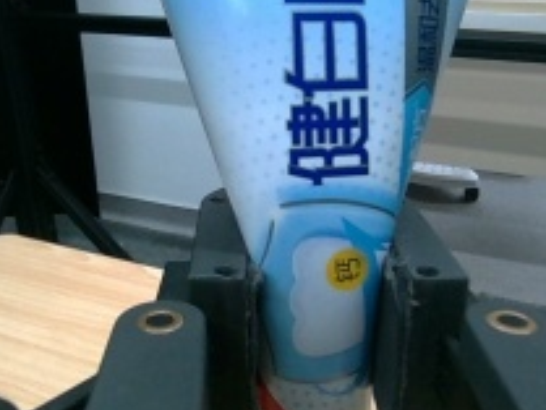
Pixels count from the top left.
How much distance separates the camera from the tube at pixel (314, 144)? Give it in cm. Roughly is fine. Leave out the unit.
8
How much distance separates the camera from the surface at (476, 24)? Give it in cm. Roughly is fine. Leave out the unit.
116
How much distance separates the camera from the surface at (48, 364)? Give it in cm. Roughly is fine. Leave out the unit.
44
How much distance separates the camera from the surface at (176, 346)? Give it in cm. Roughly is fine. Leave out the unit.
6
How much distance separates the camera from the surface at (108, 61)? Give it in cm. Roughly is fine. Leave out the unit.
156
How much distance separates the camera from the surface at (90, 118)? Give it in cm. Roughly is fine. Leave out the unit.
167
